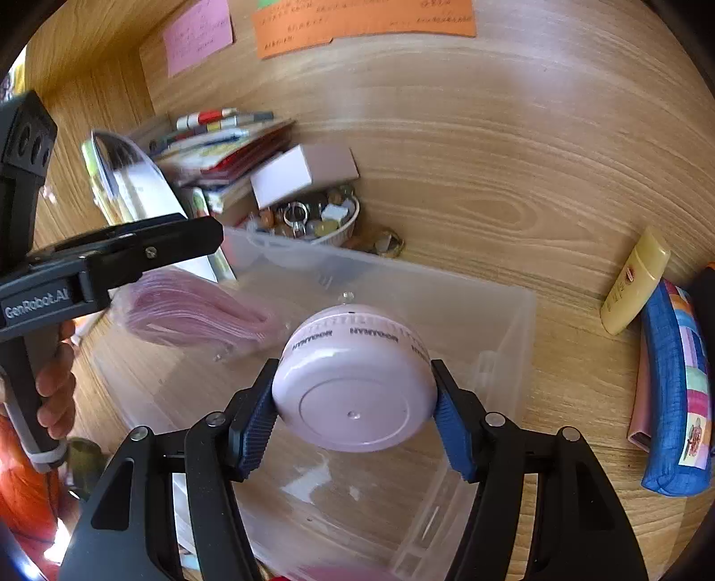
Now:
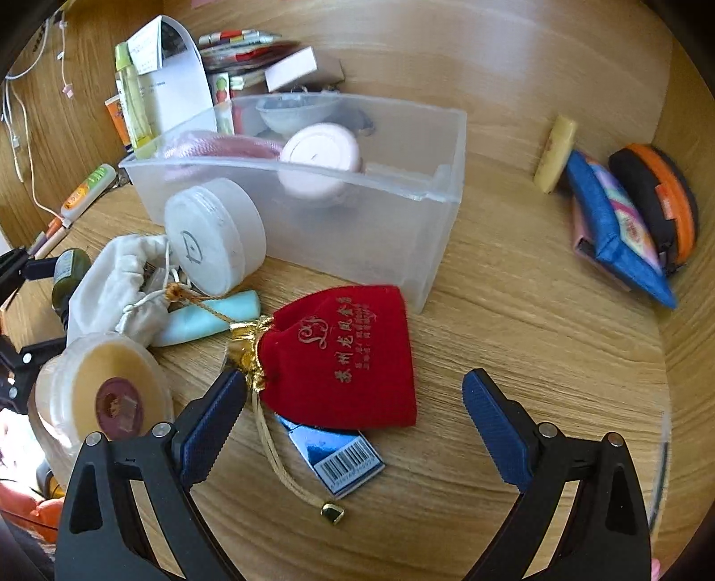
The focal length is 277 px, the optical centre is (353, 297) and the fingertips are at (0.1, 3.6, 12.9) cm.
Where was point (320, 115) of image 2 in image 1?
[329, 248]
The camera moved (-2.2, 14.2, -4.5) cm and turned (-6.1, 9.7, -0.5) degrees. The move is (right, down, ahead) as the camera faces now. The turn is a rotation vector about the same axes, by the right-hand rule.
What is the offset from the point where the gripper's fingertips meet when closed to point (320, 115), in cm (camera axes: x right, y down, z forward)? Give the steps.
Match in image 1: (329, 248)
Lens distortion: too large to triangulate
Depth by eye ≈ 23.6 cm
Right of the camera ≈ -3.3 cm
Down from the camera ≈ -18.5 cm
From the fingertips = (right, down, depth) - fingertips = (-3.3, -18.5, 23.6) - (0.1, 3.6, 12.9) = (-3.4, -22.1, 10.7) cm
Between the fingers? no
